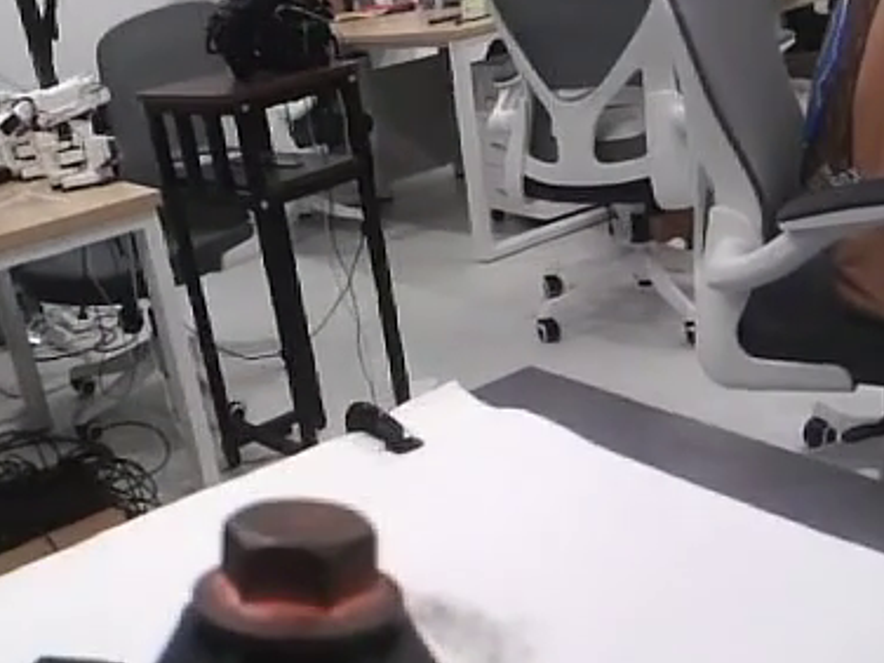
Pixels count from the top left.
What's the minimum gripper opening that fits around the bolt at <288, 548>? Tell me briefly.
The estimated width of the bolt at <288, 548> is 1.5 cm.
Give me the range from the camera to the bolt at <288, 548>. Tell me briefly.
Looking through the camera, the bolt at <288, 548> is about 10.8 cm away.
